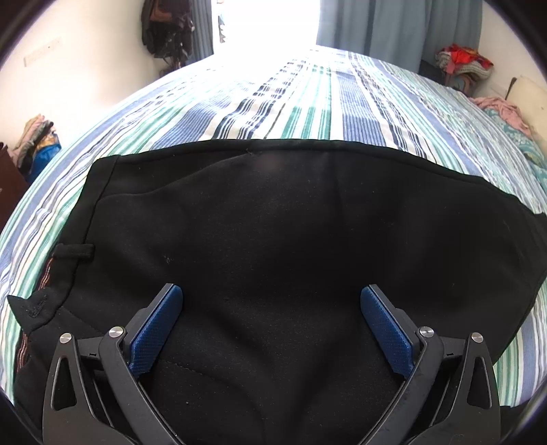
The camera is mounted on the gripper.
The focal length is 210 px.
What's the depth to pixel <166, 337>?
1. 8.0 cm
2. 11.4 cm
1
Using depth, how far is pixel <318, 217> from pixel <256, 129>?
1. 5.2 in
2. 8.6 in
1
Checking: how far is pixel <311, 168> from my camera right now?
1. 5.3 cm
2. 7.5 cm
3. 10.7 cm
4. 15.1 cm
4
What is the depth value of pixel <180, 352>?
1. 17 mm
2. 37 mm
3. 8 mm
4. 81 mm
4
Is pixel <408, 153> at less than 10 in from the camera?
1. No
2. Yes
2
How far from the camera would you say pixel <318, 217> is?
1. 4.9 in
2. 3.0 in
1
